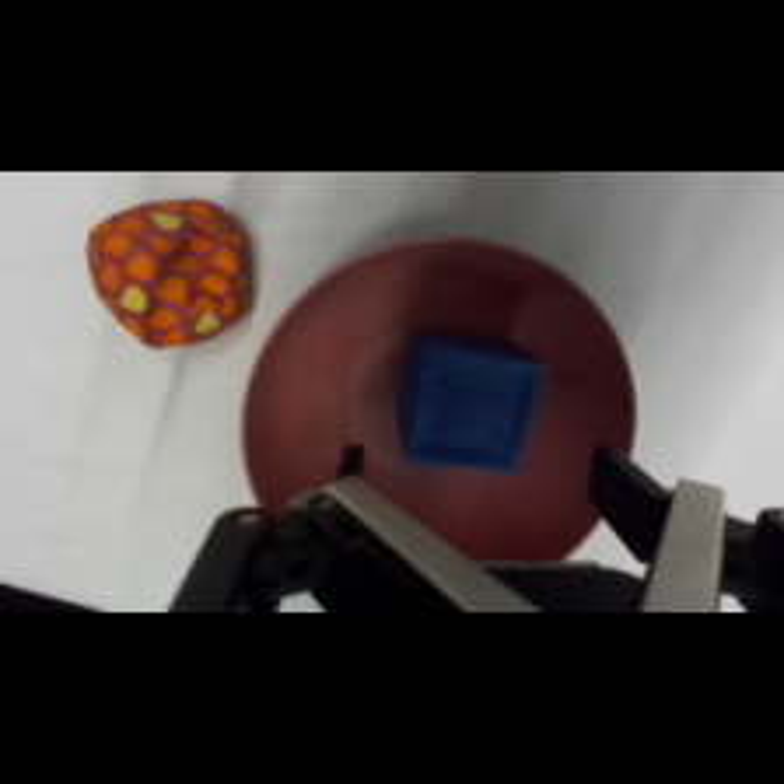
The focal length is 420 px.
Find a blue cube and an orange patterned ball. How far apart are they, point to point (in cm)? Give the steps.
Blue cube: at (463, 400), depth ≈ 17.7 cm
Orange patterned ball: at (173, 274), depth ≈ 17.5 cm
Gap in the image plane ≈ 13.1 cm
Depth gap = 17.7 − 17.5 = 0.2 cm
Straight-line distance = √(gap in the image plane² + depth gap²) = √(13.1² + 0.2²) = 13.1 cm
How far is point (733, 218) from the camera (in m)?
0.233
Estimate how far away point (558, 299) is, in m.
0.185
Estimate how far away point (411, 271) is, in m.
0.199
